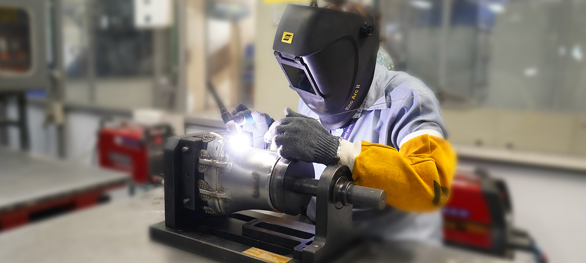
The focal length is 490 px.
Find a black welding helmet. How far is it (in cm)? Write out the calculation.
Position in the image: (327, 59)
Opposite edges: (306, 7), (350, 118)
Apparent span = sqrt((350 - 306)**2 + (118 - 7)**2) = 119 px
Physical span ~ 29.5 cm
Depth = focal length * physical span / apparent span = 490 * 29.5 / 119 = 121.5 cm
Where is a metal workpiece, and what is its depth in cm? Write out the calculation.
Position in the image: (266, 182)
Opposite edges: (181, 148), (384, 201)
Apparent span = sqrt((384 - 181)**2 + (201 - 148)**2) = 210 px
Physical span ~ 57.0 cm
Depth = focal length * physical span / apparent span = 490 * 57.0 / 210 = 133.0 cm
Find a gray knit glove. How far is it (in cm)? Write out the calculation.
Position in the image: (303, 139)
Opposite edges: (271, 126), (337, 153)
Apparent span = sqrt((337 - 271)**2 + (153 - 126)**2) = 71 px
Physical span ~ 17.8 cm
Depth = focal length * physical span / apparent span = 490 * 17.8 / 71 = 122.8 cm
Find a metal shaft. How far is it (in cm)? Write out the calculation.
Position in the image: (344, 192)
Opposite edges: (292, 183), (385, 199)
Apparent span = sqrt((385 - 292)**2 + (199 - 183)**2) = 94 px
Physical span ~ 23.0 cm
Depth = focal length * physical span / apparent span = 490 * 23.0 / 94 = 119.9 cm
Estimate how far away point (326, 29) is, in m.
1.160
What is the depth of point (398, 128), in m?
1.195
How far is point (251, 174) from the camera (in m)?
1.324
